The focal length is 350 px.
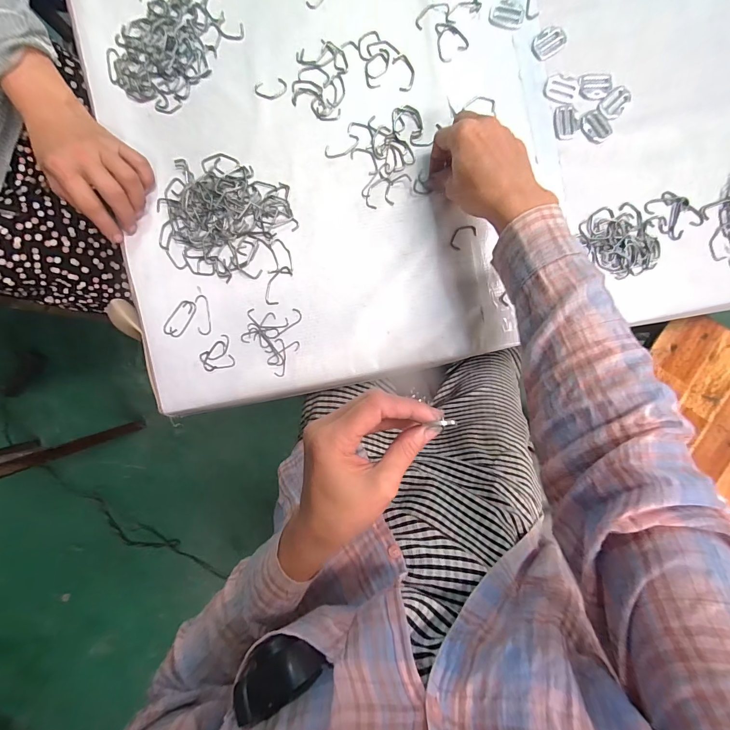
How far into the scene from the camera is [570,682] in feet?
0.66

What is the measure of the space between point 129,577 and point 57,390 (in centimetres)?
70.3

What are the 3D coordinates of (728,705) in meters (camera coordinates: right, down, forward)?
(0.159, 0.149, 0.152)

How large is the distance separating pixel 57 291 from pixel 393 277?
0.49 m

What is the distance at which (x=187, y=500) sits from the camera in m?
1.23

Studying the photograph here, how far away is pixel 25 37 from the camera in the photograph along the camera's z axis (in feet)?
1.02

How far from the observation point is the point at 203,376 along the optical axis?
381mm

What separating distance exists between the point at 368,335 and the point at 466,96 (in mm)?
271

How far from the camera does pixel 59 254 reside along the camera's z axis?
47.1cm

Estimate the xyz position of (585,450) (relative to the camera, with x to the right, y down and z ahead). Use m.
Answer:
(0.151, 0.059, 0.238)

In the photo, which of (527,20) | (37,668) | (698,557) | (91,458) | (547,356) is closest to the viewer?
(698,557)

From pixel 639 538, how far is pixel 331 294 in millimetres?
316

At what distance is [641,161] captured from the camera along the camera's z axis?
365 millimetres

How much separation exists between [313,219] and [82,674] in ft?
5.75

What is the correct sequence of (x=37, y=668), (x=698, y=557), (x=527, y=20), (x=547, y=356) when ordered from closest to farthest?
(x=698, y=557) < (x=547, y=356) < (x=527, y=20) < (x=37, y=668)

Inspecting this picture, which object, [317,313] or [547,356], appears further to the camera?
[317,313]

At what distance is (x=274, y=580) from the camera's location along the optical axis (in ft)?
0.80

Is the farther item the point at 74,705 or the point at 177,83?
the point at 74,705

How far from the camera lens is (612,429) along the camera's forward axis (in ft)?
0.74

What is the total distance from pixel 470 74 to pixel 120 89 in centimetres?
36.9

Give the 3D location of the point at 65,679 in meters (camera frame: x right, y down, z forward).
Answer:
(-1.057, 1.111, 1.226)

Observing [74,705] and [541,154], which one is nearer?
[541,154]

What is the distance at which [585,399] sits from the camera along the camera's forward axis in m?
0.24
